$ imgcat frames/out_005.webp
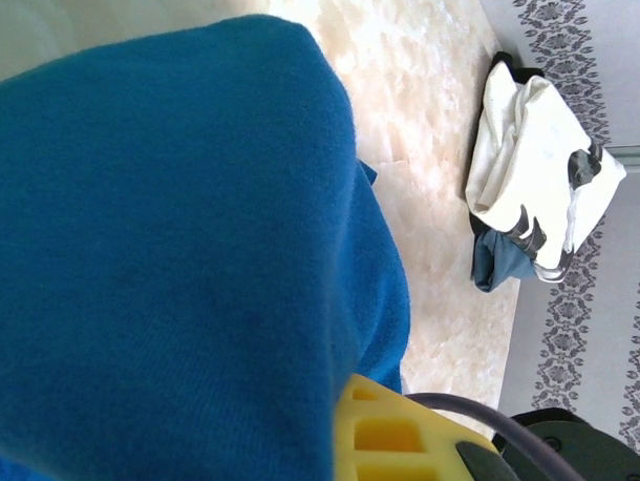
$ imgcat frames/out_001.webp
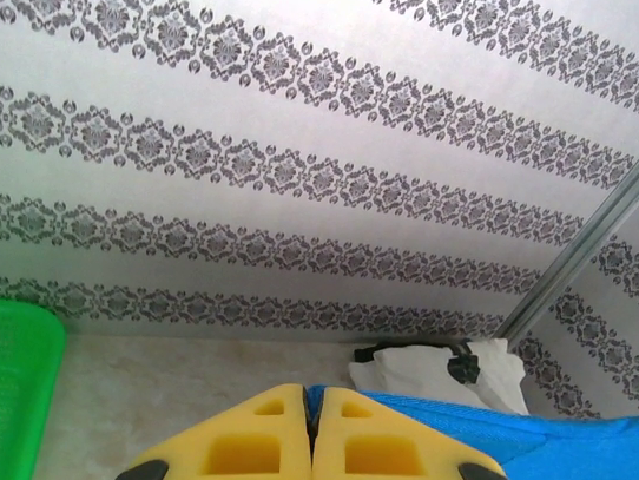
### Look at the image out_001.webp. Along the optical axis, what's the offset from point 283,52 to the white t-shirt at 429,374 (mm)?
It's 265 millimetres deeper.

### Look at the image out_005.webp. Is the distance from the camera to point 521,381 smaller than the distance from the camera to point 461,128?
nope

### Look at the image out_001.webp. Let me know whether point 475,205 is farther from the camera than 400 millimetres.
yep

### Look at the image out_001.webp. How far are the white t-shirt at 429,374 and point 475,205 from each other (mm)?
Best guess: 299 millimetres.

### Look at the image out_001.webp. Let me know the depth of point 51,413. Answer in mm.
Estimated at 593 millimetres.

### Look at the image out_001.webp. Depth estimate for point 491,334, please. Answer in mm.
The depth is 1059 millimetres.

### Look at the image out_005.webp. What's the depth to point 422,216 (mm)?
That's 452 millimetres.

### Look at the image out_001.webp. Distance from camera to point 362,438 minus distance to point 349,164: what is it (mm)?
My estimate is -589 millimetres.

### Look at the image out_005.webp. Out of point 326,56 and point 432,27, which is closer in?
Point 326,56 is closer to the camera.

